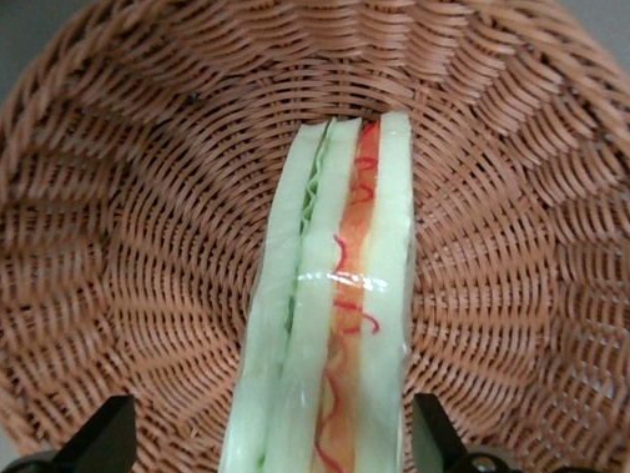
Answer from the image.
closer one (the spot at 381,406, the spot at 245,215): spot at 381,406
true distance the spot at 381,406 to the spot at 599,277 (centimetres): 11.8
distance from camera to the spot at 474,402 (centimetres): 23.1
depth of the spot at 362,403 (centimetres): 13.4
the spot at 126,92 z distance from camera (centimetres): 19.7
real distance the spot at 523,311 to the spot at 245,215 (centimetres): 13.6
